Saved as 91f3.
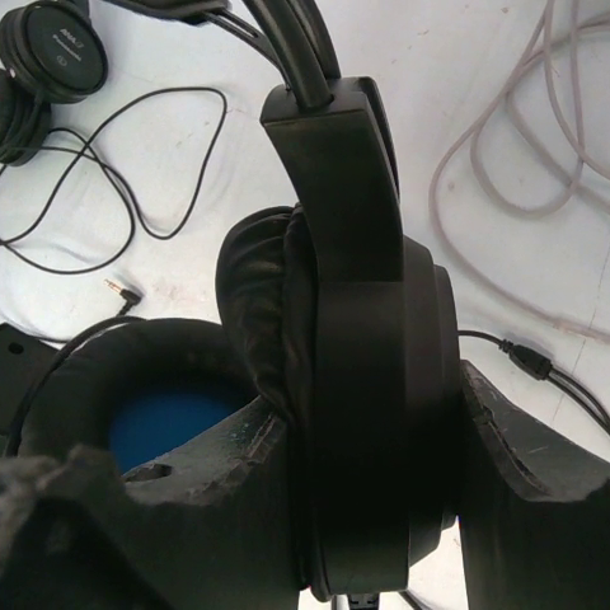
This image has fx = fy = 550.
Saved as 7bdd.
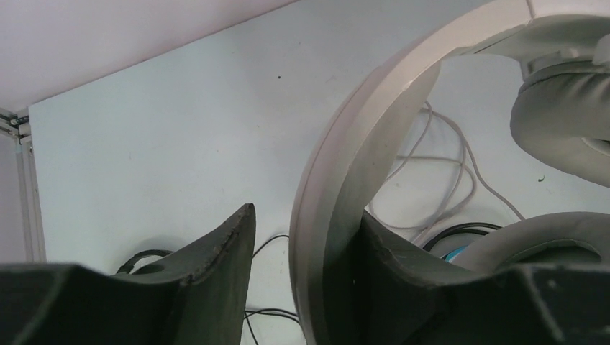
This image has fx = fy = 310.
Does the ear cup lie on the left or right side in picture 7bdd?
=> right
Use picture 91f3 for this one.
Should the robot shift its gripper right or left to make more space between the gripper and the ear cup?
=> right
